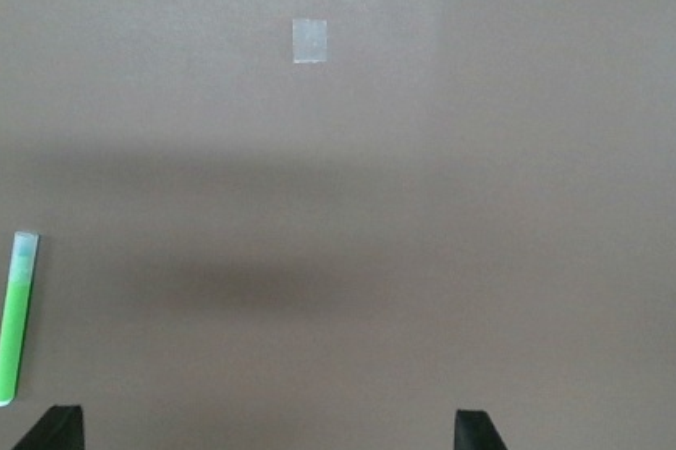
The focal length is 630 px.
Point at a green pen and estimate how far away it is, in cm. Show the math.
Location: (23, 251)
Endpoints: (1, 404), (27, 231)
Size in pixels = sqrt((27 - 1)^2 + (404 - 231)^2) = 175 px
True size ≈ 13.6 cm
Distance from the camera = focal length * true size / size in pixels = 630 * 13.6 / 175 = 49.0 cm
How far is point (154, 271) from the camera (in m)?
0.468
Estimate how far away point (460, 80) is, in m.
0.466
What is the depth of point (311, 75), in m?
0.454
